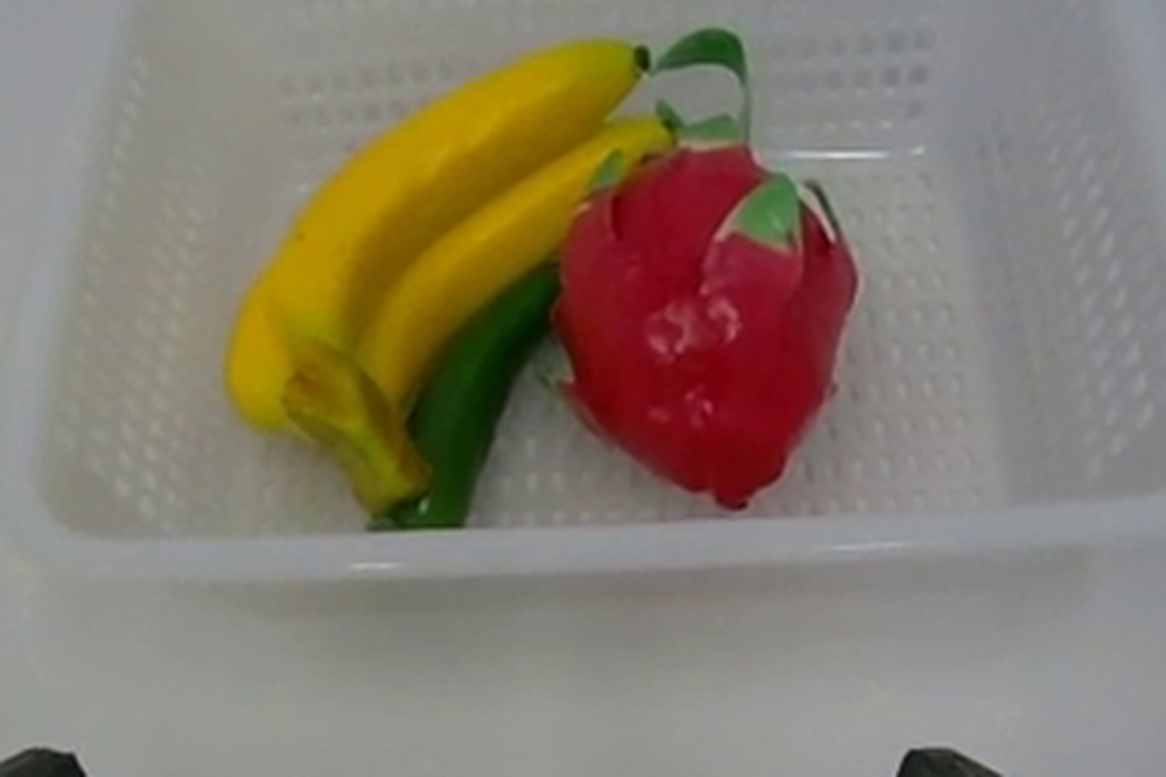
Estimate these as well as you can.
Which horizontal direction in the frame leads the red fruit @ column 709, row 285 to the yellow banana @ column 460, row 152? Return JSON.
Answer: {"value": "left"}
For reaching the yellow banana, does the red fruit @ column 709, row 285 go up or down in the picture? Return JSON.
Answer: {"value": "up"}
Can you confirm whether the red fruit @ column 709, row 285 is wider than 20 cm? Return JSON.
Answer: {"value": false}
